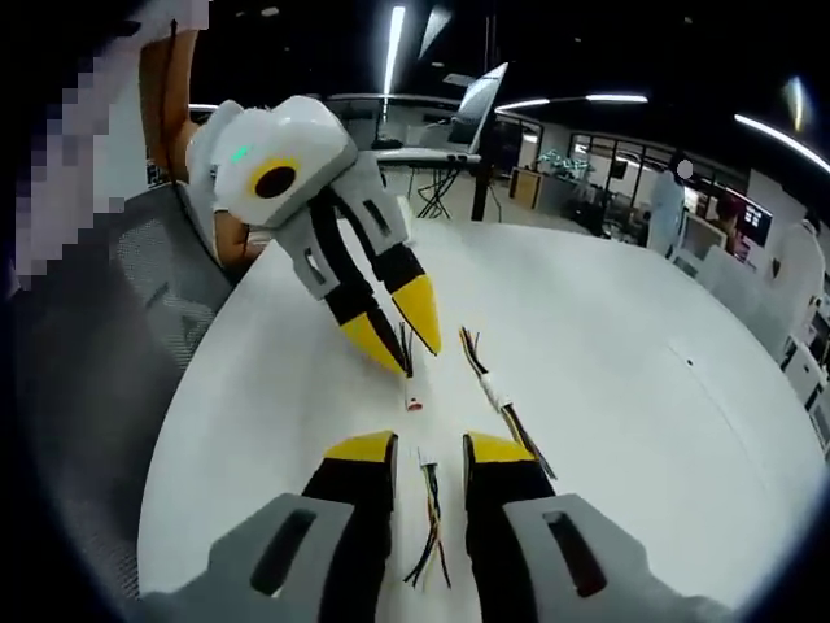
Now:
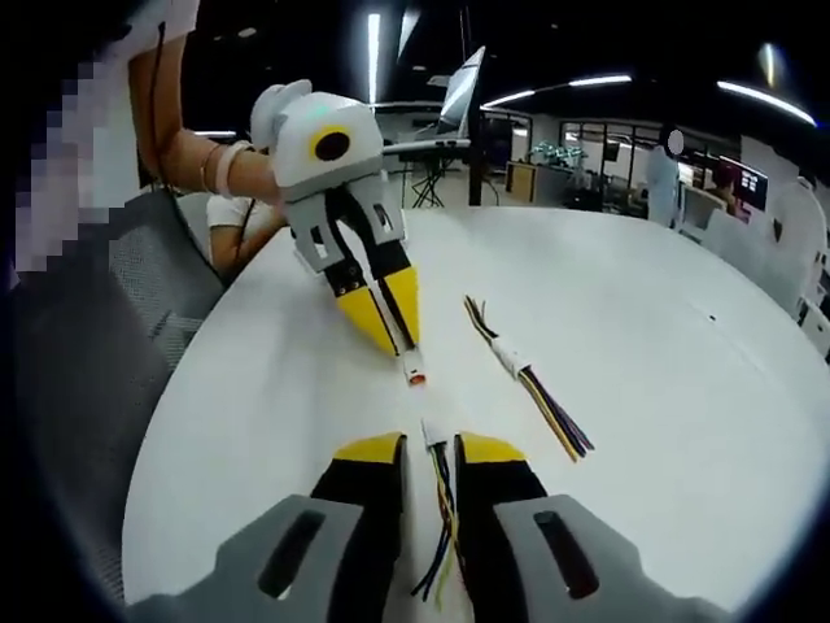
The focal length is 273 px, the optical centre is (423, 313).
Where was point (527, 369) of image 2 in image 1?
[508, 406]
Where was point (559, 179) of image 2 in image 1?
[563, 190]
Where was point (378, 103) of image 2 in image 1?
[391, 94]
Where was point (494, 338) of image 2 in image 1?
[484, 373]
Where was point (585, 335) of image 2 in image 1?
[566, 374]
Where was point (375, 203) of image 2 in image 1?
moved
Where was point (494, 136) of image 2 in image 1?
[503, 140]
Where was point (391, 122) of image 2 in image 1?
[401, 114]
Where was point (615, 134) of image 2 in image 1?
[624, 151]
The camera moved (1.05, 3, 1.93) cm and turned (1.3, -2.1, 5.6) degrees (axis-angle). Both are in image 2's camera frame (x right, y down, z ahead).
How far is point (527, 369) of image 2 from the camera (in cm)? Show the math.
In image 1: (508, 406)
Lens distortion: small
Corrected for the turn = (508, 406) rotated by (-1.3, 2.1, -5.6) degrees = (529, 405)
Parallax in y = 405 - 369 = 36 px
Pixels from centre = 405 - 313 = 92 px
Depth = (focal length * move down - pixels from centre * move ahead) / parallax = (273 * 3 - 92 * 1.93) / 36 = (819 - 177.56) / 36 = 641.44 / 36 = 17.8 cm
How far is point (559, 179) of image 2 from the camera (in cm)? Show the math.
In image 1: (563, 190)
Lens distortion: too large to triangulate
Estimated depth: about 398.9 cm
